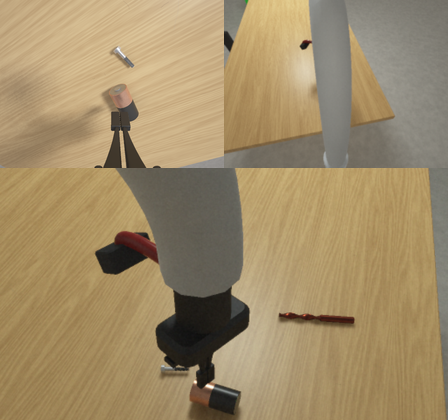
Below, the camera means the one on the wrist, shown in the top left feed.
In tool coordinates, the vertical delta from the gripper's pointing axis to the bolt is 2.4 in up.
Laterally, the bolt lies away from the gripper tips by 0.2 in right.
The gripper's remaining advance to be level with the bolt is 1.3 in.
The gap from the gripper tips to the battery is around 0.7 in.
